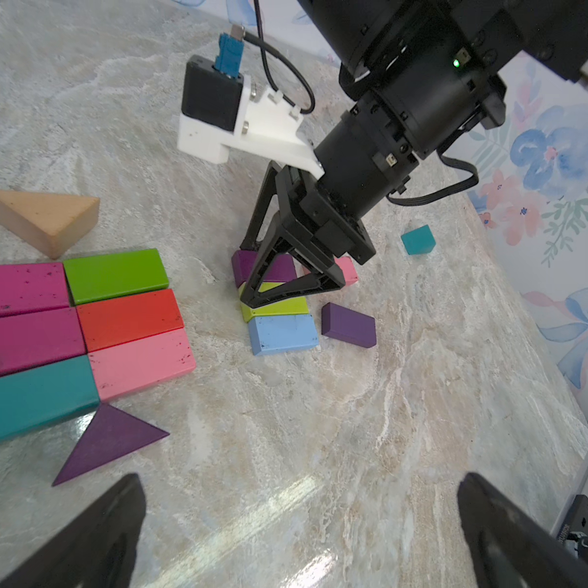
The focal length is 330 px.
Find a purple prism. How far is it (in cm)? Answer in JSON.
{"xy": [107, 443], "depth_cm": 17.6}
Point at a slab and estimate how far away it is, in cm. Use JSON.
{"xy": [8, 347], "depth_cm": 18.1}
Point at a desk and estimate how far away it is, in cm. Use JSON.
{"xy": [298, 432], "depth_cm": 27.1}
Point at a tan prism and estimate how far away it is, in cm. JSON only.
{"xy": [44, 219], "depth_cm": 20.1}
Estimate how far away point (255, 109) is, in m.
0.200
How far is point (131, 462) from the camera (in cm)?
20.3
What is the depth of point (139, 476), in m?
0.203
